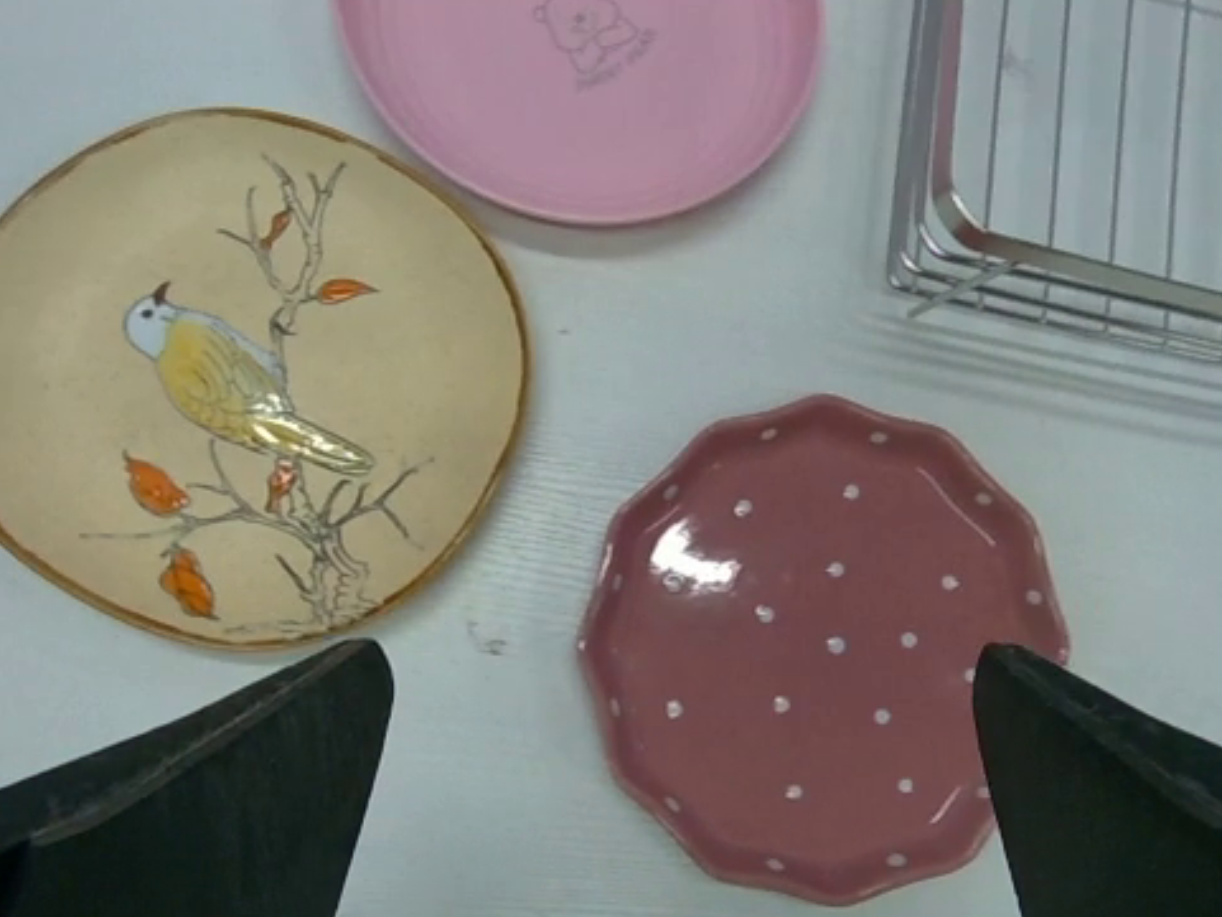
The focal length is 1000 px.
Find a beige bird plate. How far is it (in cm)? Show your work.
Pixel: (229, 407)
Opposite edges: (113, 614), (350, 139)
Apparent size = sqrt((350 - 113)^2 + (614 - 139)^2) = 531 px
Actual size: about 19.5 cm
Depth = focal length * actual size / apparent size = 1000 * 19.5 / 531 = 36.7 cm
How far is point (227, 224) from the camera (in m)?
0.374
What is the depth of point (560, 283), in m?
0.406
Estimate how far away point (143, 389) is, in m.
0.362
